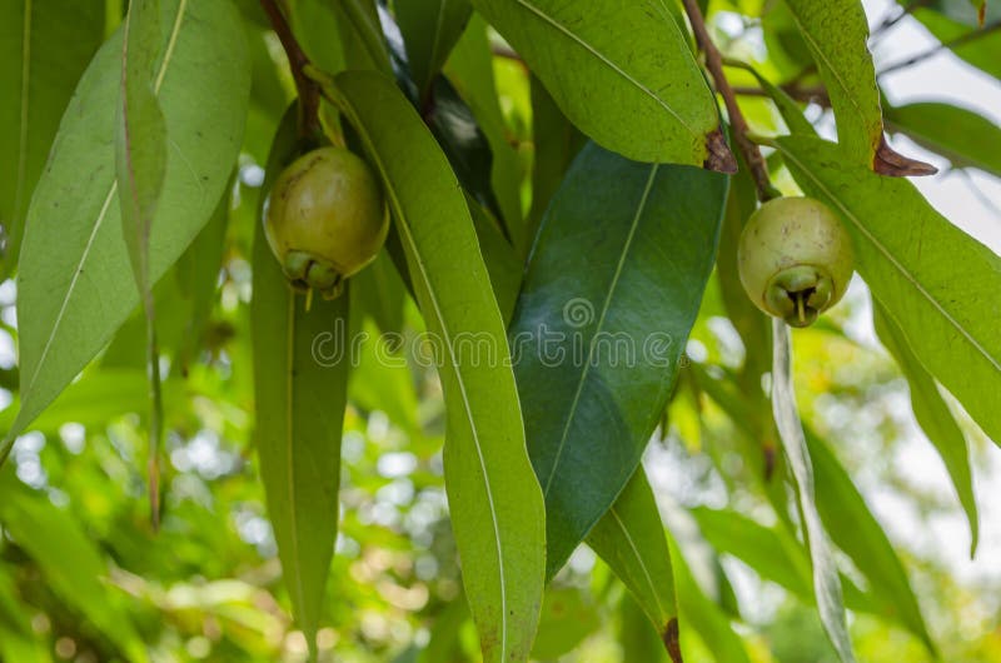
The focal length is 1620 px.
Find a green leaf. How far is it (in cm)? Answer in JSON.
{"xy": [466, 382], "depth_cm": 44.3}
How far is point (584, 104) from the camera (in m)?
0.466
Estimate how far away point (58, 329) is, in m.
0.415
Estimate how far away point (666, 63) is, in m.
0.446
